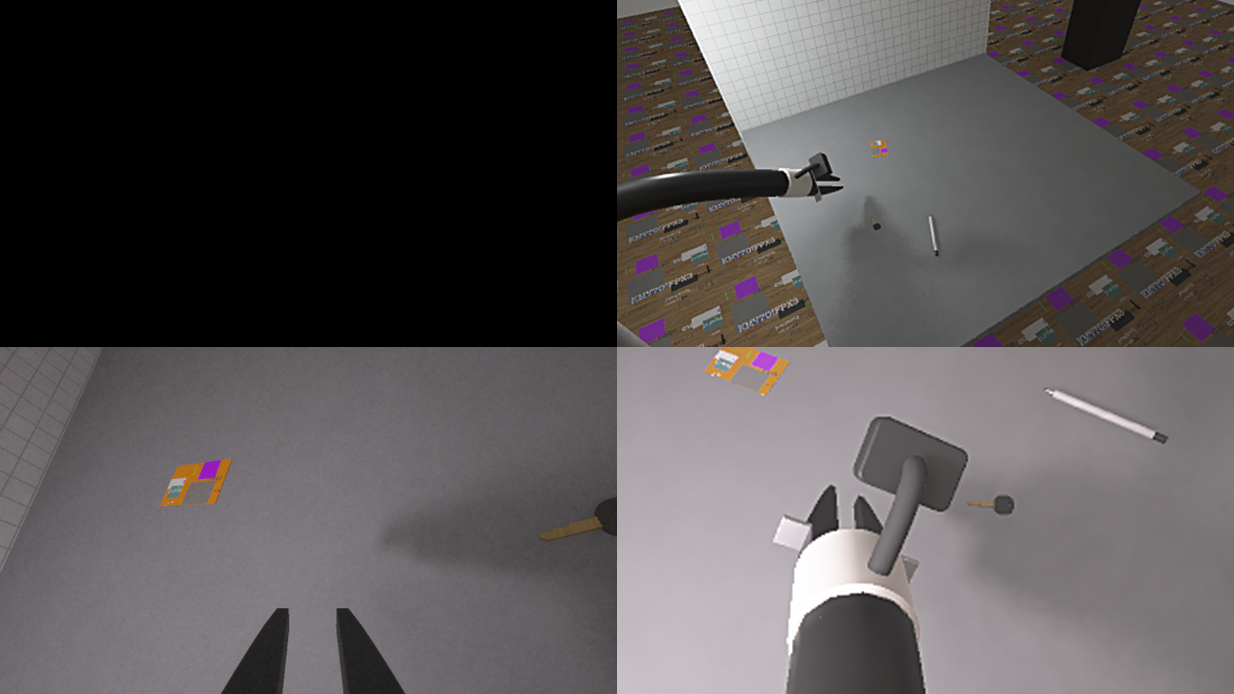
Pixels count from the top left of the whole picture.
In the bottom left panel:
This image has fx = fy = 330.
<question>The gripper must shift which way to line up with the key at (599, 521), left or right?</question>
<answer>right</answer>
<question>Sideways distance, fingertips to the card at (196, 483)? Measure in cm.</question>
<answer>12.4 centimetres left</answer>
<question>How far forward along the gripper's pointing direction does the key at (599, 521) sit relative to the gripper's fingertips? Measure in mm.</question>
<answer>32 millimetres</answer>
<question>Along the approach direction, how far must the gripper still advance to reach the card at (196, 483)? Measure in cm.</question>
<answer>22.1 centimetres</answer>
